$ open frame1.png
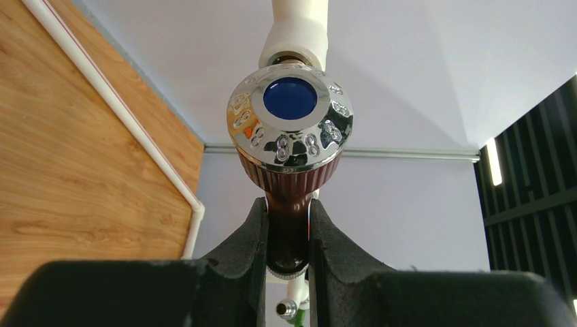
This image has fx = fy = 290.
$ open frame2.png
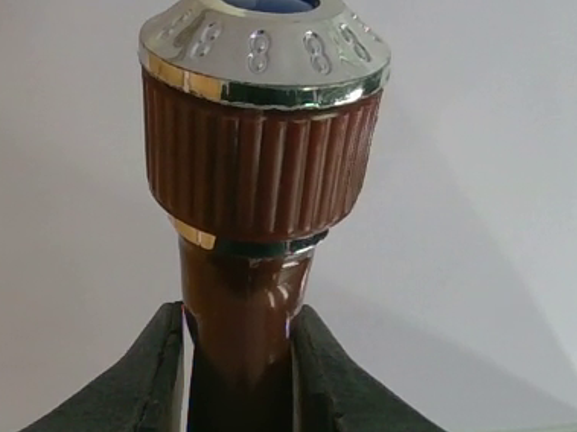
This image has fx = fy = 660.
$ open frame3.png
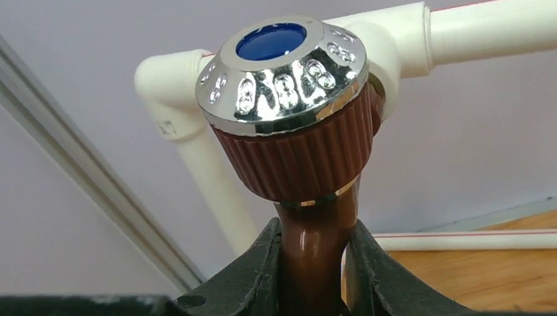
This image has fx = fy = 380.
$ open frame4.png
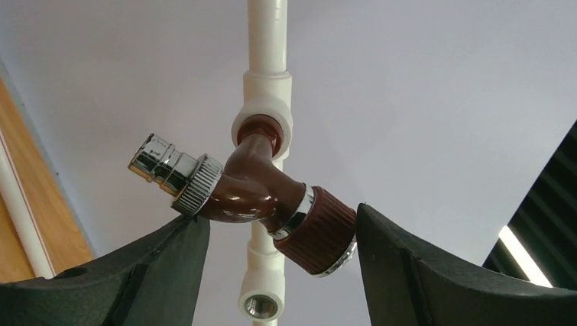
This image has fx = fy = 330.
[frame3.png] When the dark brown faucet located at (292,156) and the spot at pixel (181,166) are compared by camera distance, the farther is the spot at pixel (181,166).
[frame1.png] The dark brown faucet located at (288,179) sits 0.09 m from the camera.
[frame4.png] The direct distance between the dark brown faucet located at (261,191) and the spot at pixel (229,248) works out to 0.67 m.
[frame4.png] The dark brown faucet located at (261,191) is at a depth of 0.13 m.
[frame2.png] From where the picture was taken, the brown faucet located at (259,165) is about 0.10 m away.
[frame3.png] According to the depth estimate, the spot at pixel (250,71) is 0.09 m from the camera.
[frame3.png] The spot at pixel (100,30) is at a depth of 0.40 m.
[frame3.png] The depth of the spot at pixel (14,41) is 0.41 m.
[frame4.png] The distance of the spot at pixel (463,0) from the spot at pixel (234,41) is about 0.34 m.
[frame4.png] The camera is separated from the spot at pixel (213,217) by 0.13 m.
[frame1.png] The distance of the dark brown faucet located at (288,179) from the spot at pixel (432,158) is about 1.06 m.
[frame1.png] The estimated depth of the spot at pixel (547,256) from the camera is 2.26 m.
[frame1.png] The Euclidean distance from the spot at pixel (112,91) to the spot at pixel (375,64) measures 0.52 m.
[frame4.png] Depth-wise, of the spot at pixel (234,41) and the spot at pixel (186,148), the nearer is the spot at pixel (234,41).
